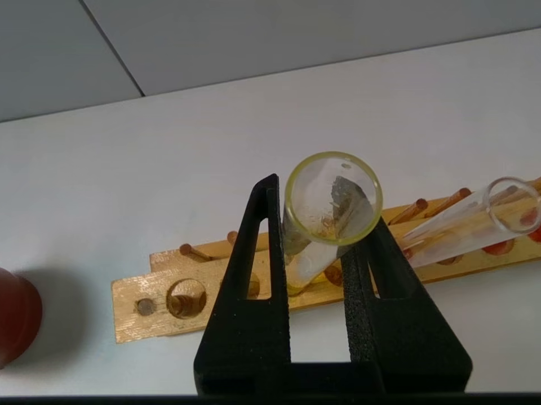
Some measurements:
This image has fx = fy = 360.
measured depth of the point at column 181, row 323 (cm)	20.3
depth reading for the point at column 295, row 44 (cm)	32.2
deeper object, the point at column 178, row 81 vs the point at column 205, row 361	point at column 178, row 81
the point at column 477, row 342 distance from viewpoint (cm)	27.2
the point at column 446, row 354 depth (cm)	6.8
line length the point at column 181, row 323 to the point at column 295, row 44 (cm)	25.1
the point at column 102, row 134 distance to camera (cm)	34.6
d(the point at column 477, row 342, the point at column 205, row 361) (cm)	27.5
